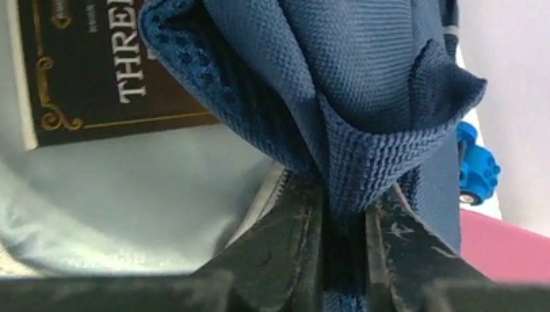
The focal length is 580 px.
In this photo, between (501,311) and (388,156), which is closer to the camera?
(501,311)

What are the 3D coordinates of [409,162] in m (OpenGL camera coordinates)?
(0.024, -0.001, -0.103)

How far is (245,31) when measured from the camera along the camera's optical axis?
0.10 meters

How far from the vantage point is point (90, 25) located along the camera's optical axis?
278 millimetres

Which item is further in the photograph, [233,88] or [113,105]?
[113,105]

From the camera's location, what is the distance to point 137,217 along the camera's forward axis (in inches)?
11.48

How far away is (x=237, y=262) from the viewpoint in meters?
0.09

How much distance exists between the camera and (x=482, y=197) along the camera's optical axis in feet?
1.97

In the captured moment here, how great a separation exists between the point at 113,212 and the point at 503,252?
1.133 feet

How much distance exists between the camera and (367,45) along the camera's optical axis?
0.345ft

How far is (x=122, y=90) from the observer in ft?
0.95

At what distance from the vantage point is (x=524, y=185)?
2.310 ft

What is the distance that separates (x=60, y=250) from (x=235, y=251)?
20.8cm

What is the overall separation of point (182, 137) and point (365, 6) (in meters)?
0.21

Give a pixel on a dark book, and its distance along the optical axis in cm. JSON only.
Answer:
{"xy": [98, 0], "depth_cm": 27.9}

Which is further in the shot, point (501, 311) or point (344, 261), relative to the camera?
point (344, 261)

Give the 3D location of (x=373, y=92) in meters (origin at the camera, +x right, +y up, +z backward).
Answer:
(0.018, 0.012, -0.106)

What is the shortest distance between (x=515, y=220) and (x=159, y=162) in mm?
578
